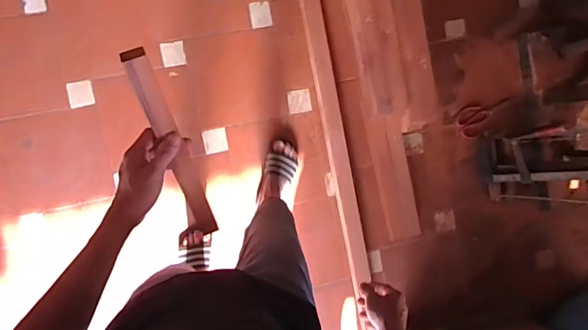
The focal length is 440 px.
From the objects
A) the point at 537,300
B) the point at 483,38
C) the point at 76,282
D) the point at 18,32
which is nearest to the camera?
the point at 76,282

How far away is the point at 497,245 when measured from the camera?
66.62 inches

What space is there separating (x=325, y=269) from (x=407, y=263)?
0.299 metres

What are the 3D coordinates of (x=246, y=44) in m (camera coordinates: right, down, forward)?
(-0.157, -0.395, 1.456)

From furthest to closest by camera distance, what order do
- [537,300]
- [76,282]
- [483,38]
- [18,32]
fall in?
[537,300] > [483,38] > [18,32] > [76,282]

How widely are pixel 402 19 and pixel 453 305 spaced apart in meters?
1.089

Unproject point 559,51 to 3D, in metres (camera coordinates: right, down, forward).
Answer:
(0.923, -0.394, 1.546)

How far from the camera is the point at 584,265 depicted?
1.763m

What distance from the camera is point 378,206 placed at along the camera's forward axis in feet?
5.056

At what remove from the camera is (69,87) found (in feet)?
4.416

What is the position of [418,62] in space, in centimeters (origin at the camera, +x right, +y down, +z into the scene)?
(39.2, -32.3, 140.0)

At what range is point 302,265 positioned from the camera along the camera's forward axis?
81.5cm

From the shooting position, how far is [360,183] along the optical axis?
155.8 cm

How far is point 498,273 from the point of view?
67.56 inches

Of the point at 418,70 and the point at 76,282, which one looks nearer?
the point at 76,282

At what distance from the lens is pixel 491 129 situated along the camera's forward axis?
1590 mm

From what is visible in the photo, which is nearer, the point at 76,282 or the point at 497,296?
the point at 76,282

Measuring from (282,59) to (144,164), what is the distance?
97.3 cm

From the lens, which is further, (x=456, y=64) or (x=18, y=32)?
(x=456, y=64)

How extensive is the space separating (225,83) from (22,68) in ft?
1.965

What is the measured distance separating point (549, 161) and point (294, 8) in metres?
1.054

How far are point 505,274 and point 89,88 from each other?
5.340 feet

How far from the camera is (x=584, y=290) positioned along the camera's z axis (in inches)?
67.51
